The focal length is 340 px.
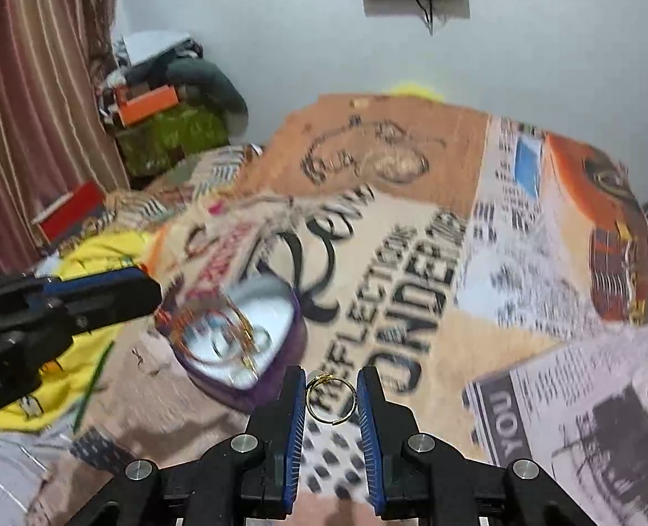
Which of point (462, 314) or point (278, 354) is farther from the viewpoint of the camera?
point (462, 314)

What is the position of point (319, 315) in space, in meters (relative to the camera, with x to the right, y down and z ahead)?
(-0.004, 0.042, 0.270)

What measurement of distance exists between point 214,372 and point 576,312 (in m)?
0.307

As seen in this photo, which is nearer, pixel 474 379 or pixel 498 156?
pixel 474 379

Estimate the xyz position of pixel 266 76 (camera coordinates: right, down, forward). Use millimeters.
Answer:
(-277, -919, 1486)

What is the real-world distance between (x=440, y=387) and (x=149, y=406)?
0.689 feet

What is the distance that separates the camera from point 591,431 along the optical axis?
16.1 cm

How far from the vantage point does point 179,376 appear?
0.240 meters

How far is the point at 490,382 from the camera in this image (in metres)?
0.202

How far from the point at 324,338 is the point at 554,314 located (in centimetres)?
19.5

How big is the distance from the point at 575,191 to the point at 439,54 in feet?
3.120

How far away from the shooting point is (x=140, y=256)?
0.507m

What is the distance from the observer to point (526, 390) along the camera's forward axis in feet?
0.633

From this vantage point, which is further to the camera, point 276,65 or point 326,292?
point 276,65

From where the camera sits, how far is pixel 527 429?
0.178 meters

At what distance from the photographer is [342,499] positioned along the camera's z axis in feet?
0.543

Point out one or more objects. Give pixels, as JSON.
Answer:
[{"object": "gold ring", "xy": [330, 399]}]

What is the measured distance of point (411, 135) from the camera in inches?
25.13
